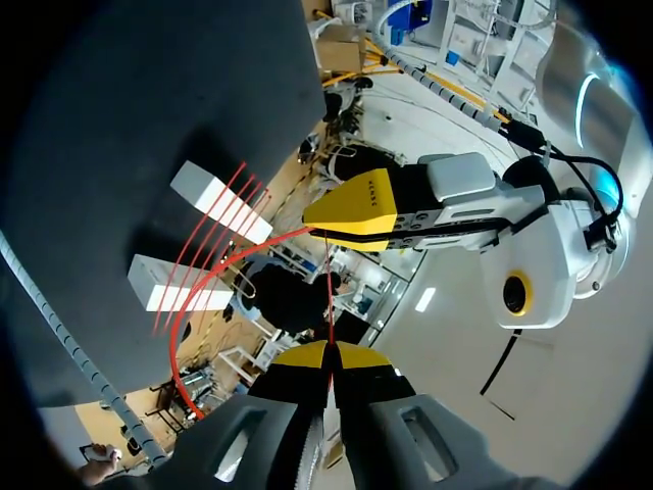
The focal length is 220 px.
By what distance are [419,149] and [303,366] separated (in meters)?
3.250

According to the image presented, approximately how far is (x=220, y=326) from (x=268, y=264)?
4.731 feet

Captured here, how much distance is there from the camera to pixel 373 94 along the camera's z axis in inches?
83.06

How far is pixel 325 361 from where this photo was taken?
0.086m

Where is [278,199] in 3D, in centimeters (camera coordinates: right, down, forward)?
(-56.5, -52.2, 215.5)

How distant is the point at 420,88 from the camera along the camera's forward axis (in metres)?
1.645

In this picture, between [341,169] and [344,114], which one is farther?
[344,114]

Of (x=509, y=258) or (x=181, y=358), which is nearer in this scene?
(x=509, y=258)

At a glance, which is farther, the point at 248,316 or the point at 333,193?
the point at 248,316

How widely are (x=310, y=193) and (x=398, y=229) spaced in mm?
2753

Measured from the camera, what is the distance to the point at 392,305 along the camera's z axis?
5.599m

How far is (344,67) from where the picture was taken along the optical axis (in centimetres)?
106.0

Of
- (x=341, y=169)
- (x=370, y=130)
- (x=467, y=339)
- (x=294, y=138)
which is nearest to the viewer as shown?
(x=294, y=138)

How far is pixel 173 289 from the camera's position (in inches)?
12.92

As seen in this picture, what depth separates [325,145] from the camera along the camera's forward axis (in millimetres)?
2329

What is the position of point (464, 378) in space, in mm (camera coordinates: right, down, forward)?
(1385, 1343, 1637)

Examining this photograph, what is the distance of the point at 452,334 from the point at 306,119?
9.951ft

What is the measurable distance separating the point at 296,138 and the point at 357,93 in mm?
2103

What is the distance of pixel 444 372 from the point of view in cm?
206.6

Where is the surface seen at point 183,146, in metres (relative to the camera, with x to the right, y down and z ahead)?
(-0.281, -0.195, 0.299)

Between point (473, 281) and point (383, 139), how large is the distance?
8.474 ft

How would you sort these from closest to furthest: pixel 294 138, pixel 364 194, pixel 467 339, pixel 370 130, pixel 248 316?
pixel 364 194, pixel 294 138, pixel 248 316, pixel 467 339, pixel 370 130

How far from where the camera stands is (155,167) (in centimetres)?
26.8
